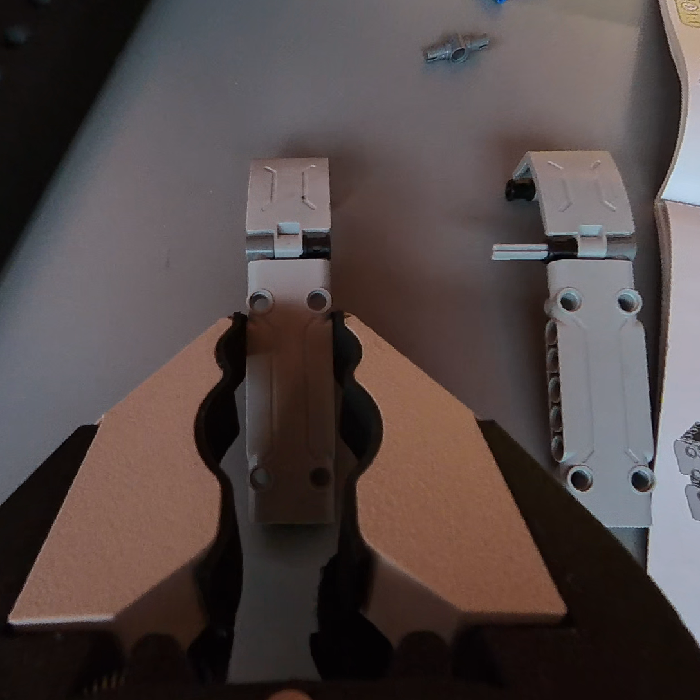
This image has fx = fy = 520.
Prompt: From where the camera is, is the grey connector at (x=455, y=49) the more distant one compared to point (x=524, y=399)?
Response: yes

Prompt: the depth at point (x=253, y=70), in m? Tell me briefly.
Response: Point (x=253, y=70) has a depth from the camera of 0.208 m.

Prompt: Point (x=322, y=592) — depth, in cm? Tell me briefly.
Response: The estimated depth of point (x=322, y=592) from the camera is 13.7 cm.

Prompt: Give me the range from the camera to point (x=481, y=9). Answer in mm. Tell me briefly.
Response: The distance from the camera to point (x=481, y=9) is 228 mm.

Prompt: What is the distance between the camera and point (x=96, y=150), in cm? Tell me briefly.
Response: From the viewpoint of this photo, point (x=96, y=150) is 18.9 cm away.

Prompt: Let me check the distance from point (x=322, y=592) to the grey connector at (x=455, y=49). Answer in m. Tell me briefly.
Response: The straight-line distance between point (x=322, y=592) and the grey connector at (x=455, y=49) is 0.200 m.

